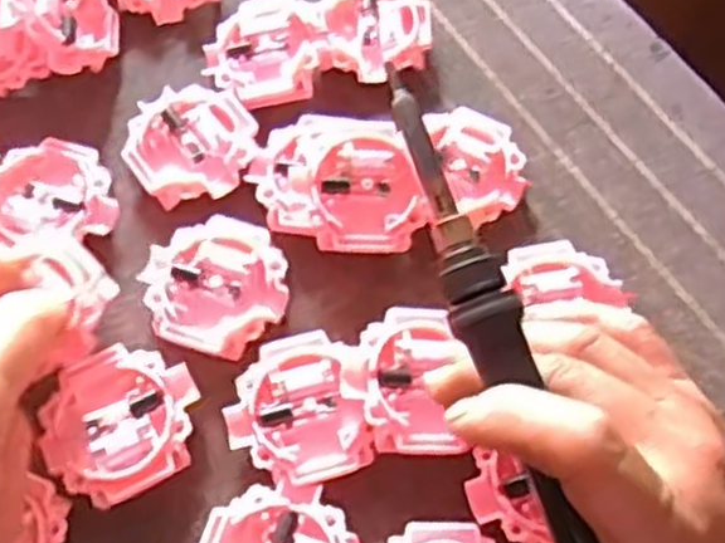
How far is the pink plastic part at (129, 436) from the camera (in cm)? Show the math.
Opposite edges: (116, 343), (116, 505)
Real size ≈ 5.8 cm
Size in pixels = 505 - 343 = 162 px
Focal length ≈ 910 px
Distance from the camera = focal length * real size / size in pixels = 910 * 5.8 / 162 = 32.6 cm
